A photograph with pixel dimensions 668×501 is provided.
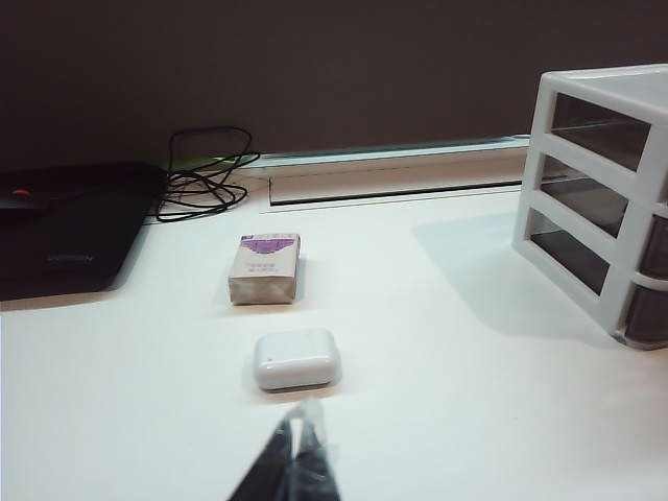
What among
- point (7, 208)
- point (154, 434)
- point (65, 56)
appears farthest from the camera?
point (65, 56)

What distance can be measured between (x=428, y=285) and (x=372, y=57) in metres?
0.345

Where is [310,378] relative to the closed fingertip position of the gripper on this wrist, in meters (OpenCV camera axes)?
(-0.012, 0.046, 0.217)

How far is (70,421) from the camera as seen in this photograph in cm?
29.3

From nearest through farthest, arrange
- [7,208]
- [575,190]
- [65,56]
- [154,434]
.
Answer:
1. [154,434]
2. [575,190]
3. [7,208]
4. [65,56]

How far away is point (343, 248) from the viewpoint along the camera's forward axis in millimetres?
475

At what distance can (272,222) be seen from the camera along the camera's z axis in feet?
1.740

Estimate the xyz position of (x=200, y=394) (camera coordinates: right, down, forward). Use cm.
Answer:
(-9.3, 9.3, 31.0)

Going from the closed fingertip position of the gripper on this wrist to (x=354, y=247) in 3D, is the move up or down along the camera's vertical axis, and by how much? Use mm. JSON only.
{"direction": "up", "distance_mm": 42}

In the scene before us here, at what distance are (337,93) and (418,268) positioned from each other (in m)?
0.308

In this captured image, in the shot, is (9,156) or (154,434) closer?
(154,434)

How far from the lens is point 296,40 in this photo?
59.4 cm

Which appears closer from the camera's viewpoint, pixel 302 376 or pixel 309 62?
pixel 302 376

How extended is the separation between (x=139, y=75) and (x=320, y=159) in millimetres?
255

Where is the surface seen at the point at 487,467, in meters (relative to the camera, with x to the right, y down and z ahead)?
(0.079, 0.117, 0.260)

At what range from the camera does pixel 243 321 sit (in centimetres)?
37.7

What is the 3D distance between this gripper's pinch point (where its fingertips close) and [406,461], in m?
0.191

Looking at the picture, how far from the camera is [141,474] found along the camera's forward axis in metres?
0.260

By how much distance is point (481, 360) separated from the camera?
33.1cm

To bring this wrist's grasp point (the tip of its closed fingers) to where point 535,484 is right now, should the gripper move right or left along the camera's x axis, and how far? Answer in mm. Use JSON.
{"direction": "right", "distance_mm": 110}

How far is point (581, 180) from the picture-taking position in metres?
0.370

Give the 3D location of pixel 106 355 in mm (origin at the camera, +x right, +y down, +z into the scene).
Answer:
(-171, 75, 345)

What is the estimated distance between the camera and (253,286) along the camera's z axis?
1.275 feet

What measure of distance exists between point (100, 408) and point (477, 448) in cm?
23.2

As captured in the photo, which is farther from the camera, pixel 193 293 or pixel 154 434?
pixel 193 293

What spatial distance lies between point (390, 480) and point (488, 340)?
5.45 inches

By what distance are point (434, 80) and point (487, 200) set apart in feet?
0.619
